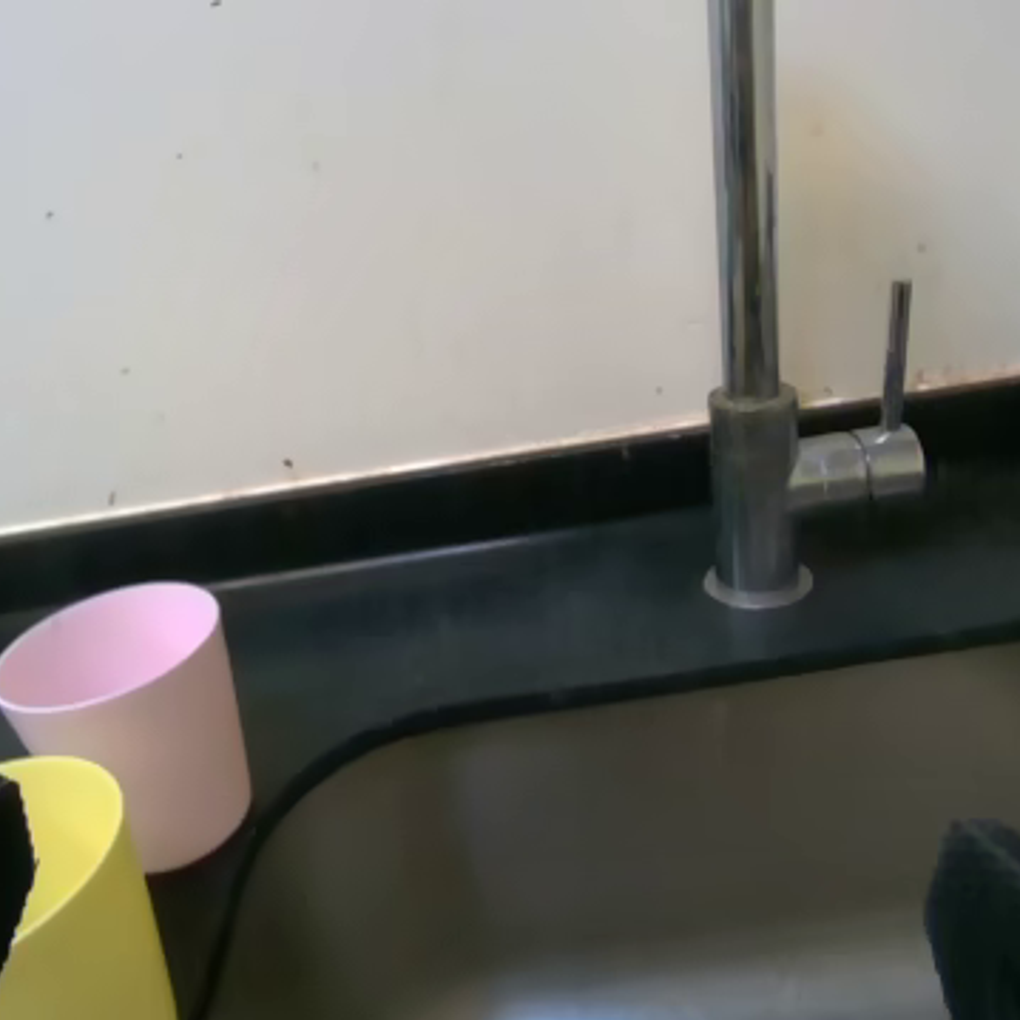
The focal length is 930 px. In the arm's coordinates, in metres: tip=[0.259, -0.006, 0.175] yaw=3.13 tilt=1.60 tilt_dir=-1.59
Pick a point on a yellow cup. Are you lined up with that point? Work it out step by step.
Yellow cup: at (89, 964)
Where the gripper would land if lowered straight down: below the picture
Error right in the picture ≈ -0.111 m
Error up in the picture ≈ 0.070 m
Picture right, in the arm's axes = (cos(yaw), sin(yaw)) = (cos(3.13), sin(3.13)) = (-1.000, 0.012)
Picture up, in the arm's axes = (-sin(yaw), cos(yaw)) = (-0.012, -1.000)
Move = error right · picture right + error up · picture up = -0.111 · (-1.000, 0.012) + 0.070 · (-0.012, -1.000) = (0.110, -0.071) m
Target = tip + move = (0.259, -0.006) + (0.110, -0.071) = (0.369, -0.077) m
Length of the move = √(0.110² + (-0.071)²) = 0.131 m
Lined up (within 0.02 m)? 0.131 ≥ 0.02, so no
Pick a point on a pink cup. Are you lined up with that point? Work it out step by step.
Pink cup: at (137, 708)
Where the gripper would land if lowered straight down: below the picture
Error right in the picture ≈ -0.133 m
Error up in the picture ≈ 0.165 m
Picture right, in the arm's axes = (cos(yaw), sin(yaw)) = (cos(3.13), sin(3.13)) = (-1.000, 0.012)
Picture up, in the arm's axes = (-sin(yaw), cos(yaw)) = (-0.012, -1.000)
Move = error right · picture right + error up · picture up = -0.133 · (-1.000, 0.012) + 0.165 · (-0.012, -1.000) = (0.131, -0.167) m
Target = tip + move = (0.259, -0.006) + (0.131, -0.167) = (0.390, -0.173) m
Length of the move = √(0.131² + (-0.167)²) = 0.212 m
Lined up (within 0.02 m)? 0.212 ≥ 0.02, so no
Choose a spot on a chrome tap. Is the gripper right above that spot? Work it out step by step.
Chrome tap: at (777, 478)
Where the gripper would land if lowered straight down: below the picture
Error right in the picture ≈ 0.101 m
Error up in the picture ≈ 0.291 m
Picture right, in the arm's axes = (cos(yaw), sin(yaw)) = (cos(3.13), sin(3.13)) = (-1.000, 0.012)
Picture up, in the arm's axes = (-sin(yaw), cos(yaw)) = (-0.012, -1.000)
Move = error right · picture right + error up · picture up = 0.101 · (-1.000, 0.012) + 0.291 · (-0.012, -1.000) = (-0.104, -0.290) m
Target = tip + move = (0.259, -0.006) + (-0.104, -0.290) = (0.155, -0.296) m
Length of the move = √((-0.104)² + (-0.290)²) = 0.308 m
Lined up (within 0.02 m)? 0.308 ≥ 0.02, so no
